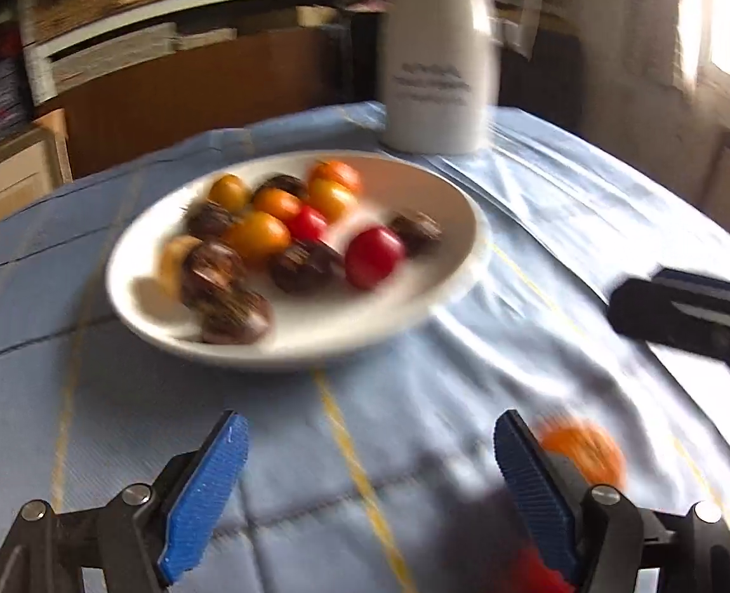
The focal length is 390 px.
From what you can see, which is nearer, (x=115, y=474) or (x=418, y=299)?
(x=115, y=474)

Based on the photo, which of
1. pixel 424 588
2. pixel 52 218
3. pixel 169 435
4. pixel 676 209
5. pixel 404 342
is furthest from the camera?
pixel 52 218

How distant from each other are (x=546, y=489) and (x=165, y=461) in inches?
6.53

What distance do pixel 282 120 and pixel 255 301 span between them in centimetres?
48.2

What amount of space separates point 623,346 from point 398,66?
1.208 feet

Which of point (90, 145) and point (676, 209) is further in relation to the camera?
point (90, 145)

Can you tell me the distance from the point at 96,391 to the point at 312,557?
0.524ft

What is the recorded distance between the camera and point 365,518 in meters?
0.141

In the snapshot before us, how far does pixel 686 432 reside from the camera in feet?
0.500

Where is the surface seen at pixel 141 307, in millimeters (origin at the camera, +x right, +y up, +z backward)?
(-137, -5, -211)

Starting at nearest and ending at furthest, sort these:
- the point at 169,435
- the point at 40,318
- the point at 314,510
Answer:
the point at 314,510 → the point at 169,435 → the point at 40,318

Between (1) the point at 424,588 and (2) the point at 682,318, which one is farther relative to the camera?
(1) the point at 424,588

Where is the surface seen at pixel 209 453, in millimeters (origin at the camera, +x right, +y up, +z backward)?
(-40, -39, -88)

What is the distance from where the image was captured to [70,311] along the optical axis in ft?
0.800

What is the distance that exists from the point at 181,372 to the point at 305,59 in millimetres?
1108

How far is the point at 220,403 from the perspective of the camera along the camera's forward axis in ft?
0.607

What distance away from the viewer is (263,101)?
103.2cm

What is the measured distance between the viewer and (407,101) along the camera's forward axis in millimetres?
410

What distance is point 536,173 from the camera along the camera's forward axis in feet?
1.339

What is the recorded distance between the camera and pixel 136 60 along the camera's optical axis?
2.760ft

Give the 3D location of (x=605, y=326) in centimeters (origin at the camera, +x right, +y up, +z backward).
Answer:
(15.7, -1.8, -22.0)

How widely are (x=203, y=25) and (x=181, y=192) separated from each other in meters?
1.020

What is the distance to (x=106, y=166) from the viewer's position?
0.923 meters
